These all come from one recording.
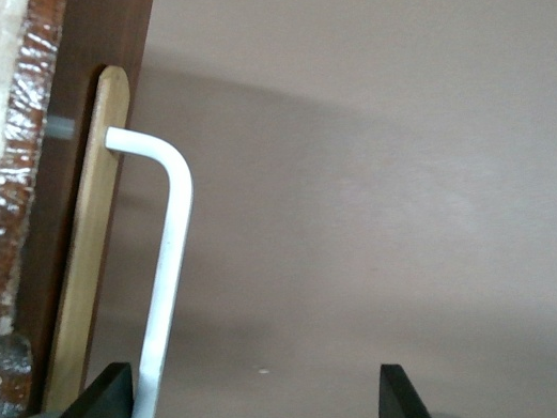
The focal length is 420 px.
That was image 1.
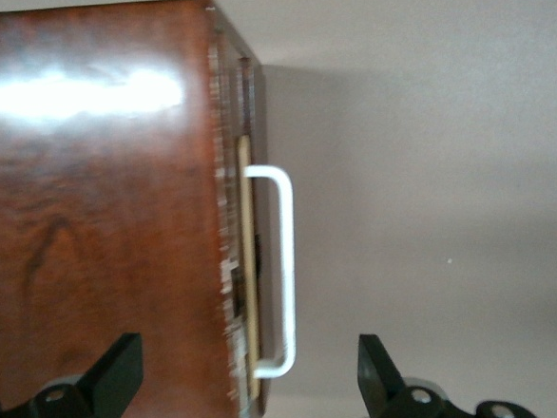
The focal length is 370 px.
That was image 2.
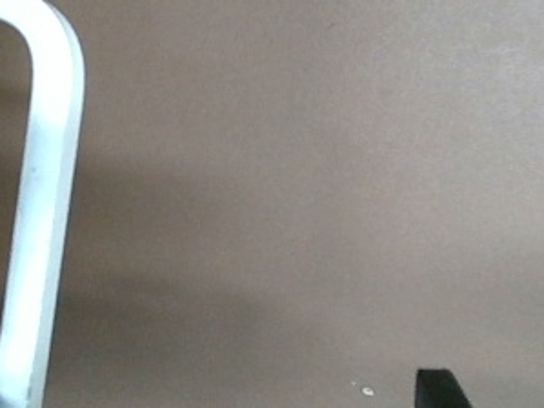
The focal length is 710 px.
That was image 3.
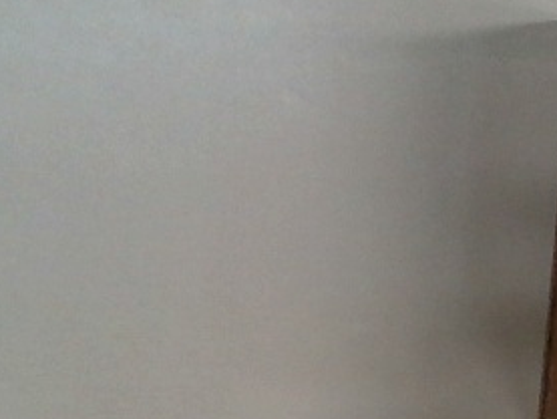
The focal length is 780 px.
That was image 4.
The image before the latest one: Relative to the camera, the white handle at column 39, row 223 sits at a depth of 13.5 centimeters.
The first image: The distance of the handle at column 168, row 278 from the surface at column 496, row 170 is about 25.4 centimeters.
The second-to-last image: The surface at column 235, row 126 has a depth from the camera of 27.8 centimeters.
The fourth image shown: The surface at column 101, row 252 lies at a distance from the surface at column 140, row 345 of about 8.4 centimeters.
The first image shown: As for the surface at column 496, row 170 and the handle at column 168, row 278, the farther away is the surface at column 496, row 170.
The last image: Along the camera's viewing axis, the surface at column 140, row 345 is 66.9 centimeters out.
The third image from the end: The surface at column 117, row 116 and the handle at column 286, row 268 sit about 15.3 centimeters from each other.
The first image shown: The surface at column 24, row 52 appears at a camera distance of 10.5 centimeters.
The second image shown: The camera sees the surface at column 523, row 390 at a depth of 43.7 centimeters.
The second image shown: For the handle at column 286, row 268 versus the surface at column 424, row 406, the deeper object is the handle at column 286, row 268.
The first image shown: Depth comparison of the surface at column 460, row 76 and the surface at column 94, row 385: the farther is the surface at column 460, row 76.
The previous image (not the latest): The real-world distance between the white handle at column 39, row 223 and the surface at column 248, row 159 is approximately 15.0 centimeters.
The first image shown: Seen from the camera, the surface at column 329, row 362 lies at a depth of 28.4 centimeters.
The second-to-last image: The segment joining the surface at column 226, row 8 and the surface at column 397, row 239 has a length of 11.3 centimeters.
